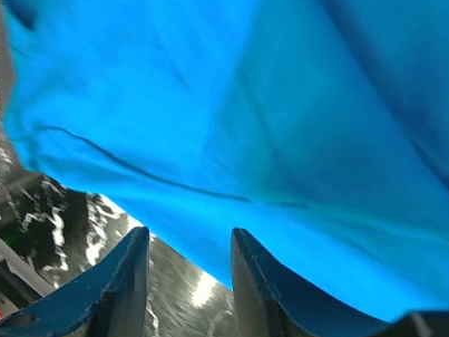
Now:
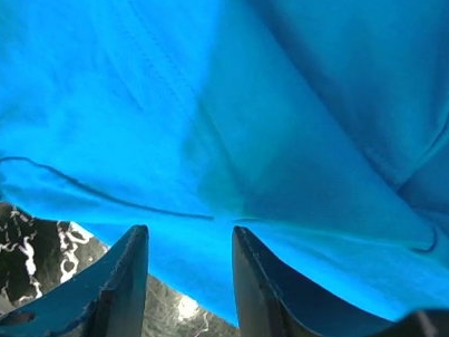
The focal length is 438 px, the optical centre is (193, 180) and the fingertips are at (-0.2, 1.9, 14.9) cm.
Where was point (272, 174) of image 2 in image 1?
[314, 158]
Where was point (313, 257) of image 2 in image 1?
[348, 245]
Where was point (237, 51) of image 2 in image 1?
[288, 29]
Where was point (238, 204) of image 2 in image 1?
[276, 187]
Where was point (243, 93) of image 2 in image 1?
[290, 72]
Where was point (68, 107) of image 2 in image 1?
[109, 79]
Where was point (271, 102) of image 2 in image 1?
[319, 83]
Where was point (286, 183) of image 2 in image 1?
[327, 168]
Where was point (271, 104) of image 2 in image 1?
[318, 85]
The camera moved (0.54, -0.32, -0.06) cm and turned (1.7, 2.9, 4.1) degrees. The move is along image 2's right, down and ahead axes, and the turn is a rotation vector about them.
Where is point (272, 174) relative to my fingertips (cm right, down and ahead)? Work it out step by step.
Same point in image 1: (314, 158)
Lens distortion: small
Corrected for the turn = (314, 158) rotated by (-1.7, -2.9, -4.1) degrees = (289, 164)
Parallax in x = 289 − 272 = 17 px
Pixels from centre = 289 − 193 = 96 px
Depth = (focal length × move right − pixels from centre × move ahead) / parallax = (438 × 0.54 − 96 × (-0.06)) / 17 = (236.52 − (-5.76)) / 17 = 242.28 / 17 = 14.3 cm
Right of the camera = (x − centre x) × depth / focal length = (272 − 193) × 14.3 / 438 = 2.6 cm
Down from the camera = (y − centre y) × depth / focal length = (174 − 180) × 14.3 / 438 = -0.2 cm
From the fingertips = (right, down, depth) − fingertips = (2.6, -0.2, 14.3) − (-0.2, 1.9, 14.9) = (2.8, -2.1, -0.6) cm
Is that point where the fingertips would close? no
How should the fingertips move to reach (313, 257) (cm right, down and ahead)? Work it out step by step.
Same point in image 1: (348, 245)
Lens distortion: small
Corrected for the turn = (348, 245) rotated by (-1.7, -2.9, -4.1) degrees = (329, 247)
Parallax in x = 329 − 313 = 16 px
Pixels from centre = 329 − 193 = 136 px
Depth = (focal length × move right − pixels from centre × move ahead) / parallax = (438 × 0.54 − 136 × (-0.06)) / 16 = (236.52 − (-8.16)) / 16 = 244.68 / 16 = 15.3 cm
Right of the camera = (x − centre x) × depth / focal length = (313 − 193) × 15.3 / 438 = 4.2 cm
Down from the camera = (y − centre y) × depth / focal length = (257 − 180) × 15.3 / 438 = 2.7 cm
From the fingertips = (right, down, depth) − fingertips = (4.2, 2.7, 15.3) − (-0.2, 1.9, 14.9) = (4.4, 0.8, 0.4) cm
Is that point where the fingertips would close? maybe
